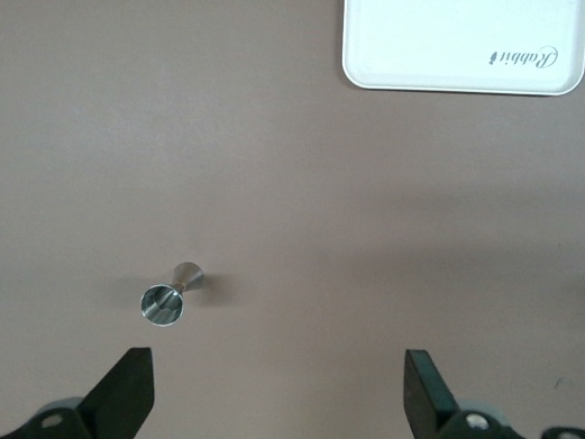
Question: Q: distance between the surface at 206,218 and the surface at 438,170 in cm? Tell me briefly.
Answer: Close to 31.5 centimeters.

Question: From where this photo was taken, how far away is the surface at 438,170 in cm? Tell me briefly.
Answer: Somewhere near 56.6 centimeters.

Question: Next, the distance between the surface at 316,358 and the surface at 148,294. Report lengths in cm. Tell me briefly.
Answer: It comes to 25.1 centimeters.

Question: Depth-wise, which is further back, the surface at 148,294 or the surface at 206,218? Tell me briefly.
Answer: The more distant is the surface at 206,218.

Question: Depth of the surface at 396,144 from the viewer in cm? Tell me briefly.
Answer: 56.3 centimeters from the camera.

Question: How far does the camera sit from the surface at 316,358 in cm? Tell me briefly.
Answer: It's about 61.0 centimeters away.

